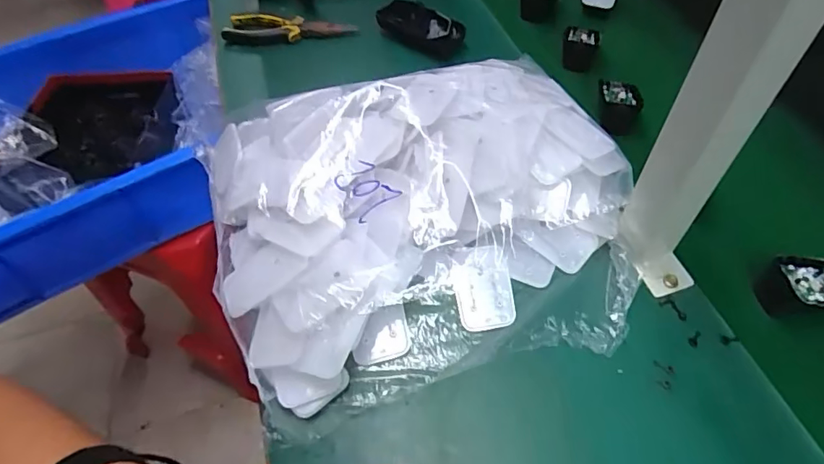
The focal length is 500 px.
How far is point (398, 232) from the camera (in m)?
0.377
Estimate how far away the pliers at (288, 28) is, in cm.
61.8
